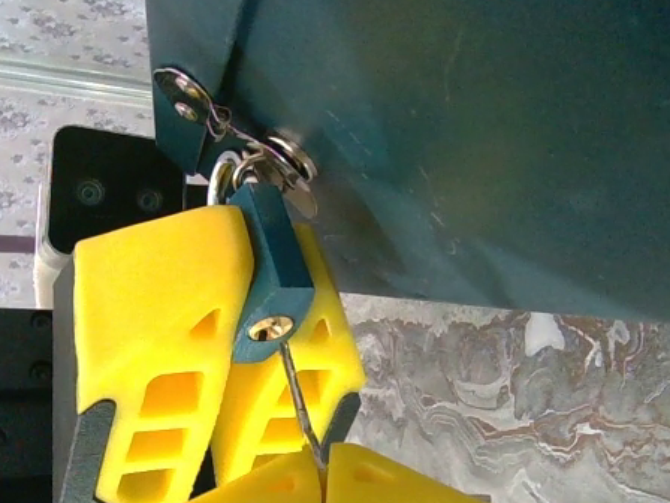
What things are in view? In view are yellow gripper fingers, a padlock, a metal hasp, a dark green box-like object, a thin metal piece at the lock, a black device with two round lenses, and a marbled surface.
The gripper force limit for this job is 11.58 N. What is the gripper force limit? The gripper force limit is 11.58 N.
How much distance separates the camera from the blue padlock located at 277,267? 9.8 cm
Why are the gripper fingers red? The gripper fingers are actually yellow, not red.
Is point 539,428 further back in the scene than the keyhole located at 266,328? Yes
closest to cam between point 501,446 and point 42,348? Point 42,348
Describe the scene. Yellow gripper fingers are around a dark blue-green padlock that hangs from a metal hasp on a dark green object. Other yellow fingertips at the bottom hold a thin metal piece that reaches toward the lock's brass face. A swirled grey and brown marbled surface lies to the right, and a pale patterned one is at the upper left.
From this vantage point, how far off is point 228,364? 10.7 cm
